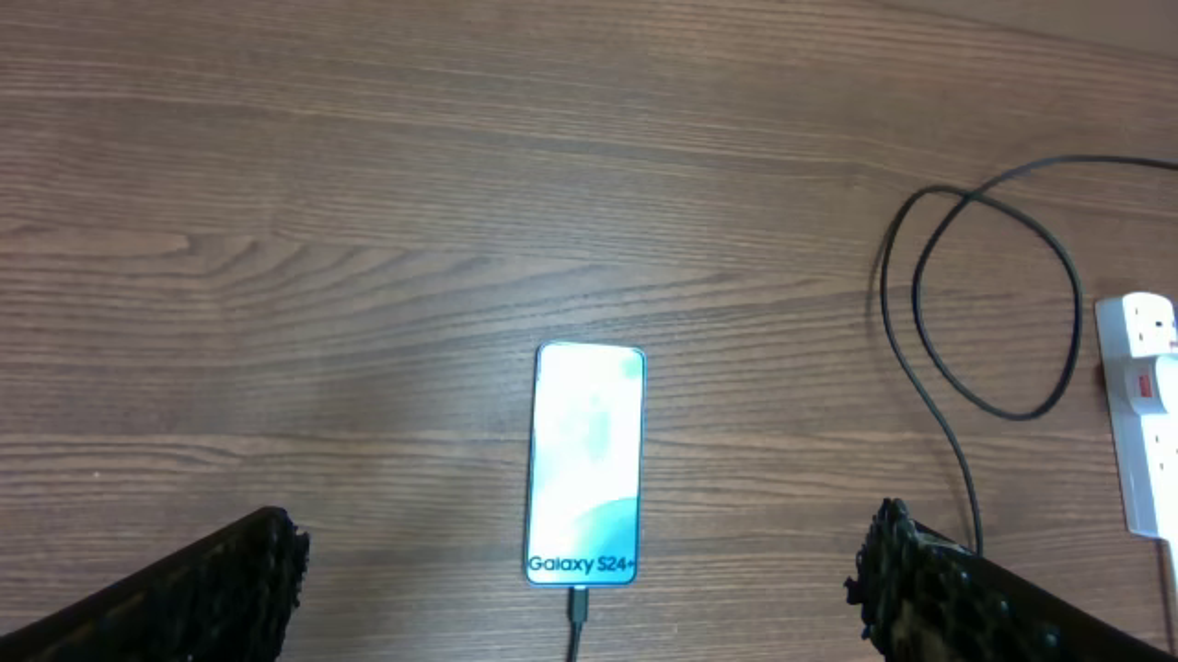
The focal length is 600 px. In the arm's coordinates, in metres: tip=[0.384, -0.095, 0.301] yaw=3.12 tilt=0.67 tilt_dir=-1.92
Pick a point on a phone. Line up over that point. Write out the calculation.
Phone: at (591, 376)
Going straight down, the gripper lands at: (468, 458)
Gap right in the image ≈ 0.080 m
Gap up in the image ≈ 0.057 m
Image right, in the arm's axes = (cos(yaw), sin(yaw)) = (cos(3.12), sin(3.12)) = (-1.000, 0.022)
Image up, in the arm's axes = (-sin(yaw), cos(yaw)) = (-0.022, -1.000)
Move = gap right × image right + gap up × image up = 0.080 × (-1.000, 0.022) + 0.057 × (-0.022, -1.000) = (-0.081, -0.055) m
Target = tip + move = (0.384, -0.095) + (-0.081, -0.055) = (0.303, -0.150) m
Length of the move = √((-0.081)² + (-0.055)²) = 0.098 m
Lined up before the move (within 0.02 m)? 0.098 ≥ 0.02, so no
